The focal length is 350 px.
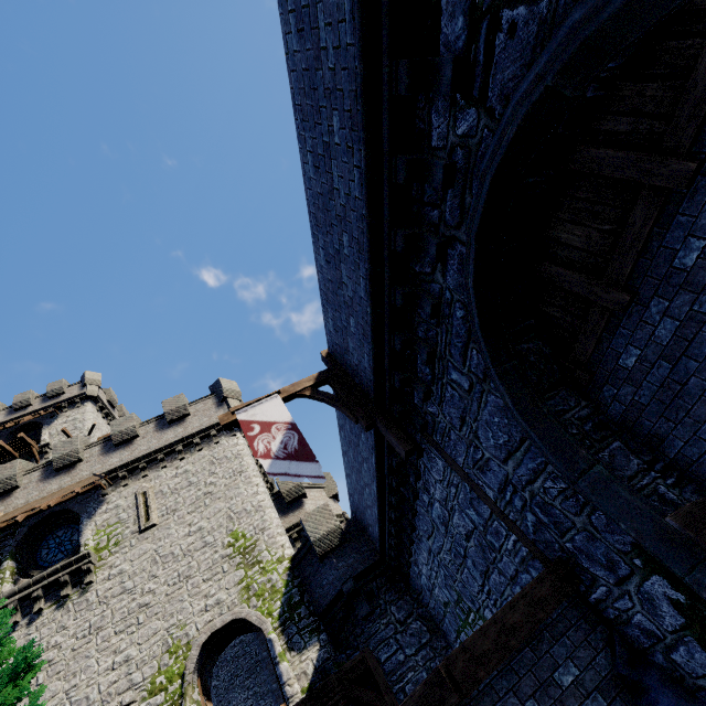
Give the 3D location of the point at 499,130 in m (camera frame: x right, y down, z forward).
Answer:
(1.46, -2.23, 3.54)

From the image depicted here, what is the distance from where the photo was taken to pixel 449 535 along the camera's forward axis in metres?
8.80

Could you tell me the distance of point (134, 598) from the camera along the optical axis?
49.4 ft

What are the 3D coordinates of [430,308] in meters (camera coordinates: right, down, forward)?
(1.24, -0.71, 5.63)

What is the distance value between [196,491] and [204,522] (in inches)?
74.8

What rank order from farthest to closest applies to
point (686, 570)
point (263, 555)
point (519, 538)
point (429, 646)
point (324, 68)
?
point (263, 555) → point (429, 646) → point (519, 538) → point (324, 68) → point (686, 570)

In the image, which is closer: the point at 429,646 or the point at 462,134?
the point at 462,134

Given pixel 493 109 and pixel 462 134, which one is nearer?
pixel 493 109

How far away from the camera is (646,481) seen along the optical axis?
434 cm

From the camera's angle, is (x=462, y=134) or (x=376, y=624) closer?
(x=462, y=134)

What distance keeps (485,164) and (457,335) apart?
2.57m

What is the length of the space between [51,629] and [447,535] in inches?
670

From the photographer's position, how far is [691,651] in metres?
4.09

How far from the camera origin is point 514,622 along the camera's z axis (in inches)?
192

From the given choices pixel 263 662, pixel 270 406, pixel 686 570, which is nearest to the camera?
pixel 686 570

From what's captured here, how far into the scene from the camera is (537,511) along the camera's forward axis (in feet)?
18.2

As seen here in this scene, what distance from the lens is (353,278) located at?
6988mm

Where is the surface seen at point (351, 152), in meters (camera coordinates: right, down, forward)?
(-0.03, -3.07, 5.41)

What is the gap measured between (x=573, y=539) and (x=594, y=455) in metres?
1.52

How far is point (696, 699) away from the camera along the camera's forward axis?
4227 millimetres

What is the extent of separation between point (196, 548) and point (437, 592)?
37.0ft

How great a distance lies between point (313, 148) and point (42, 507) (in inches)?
852

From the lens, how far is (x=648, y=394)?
4371 millimetres
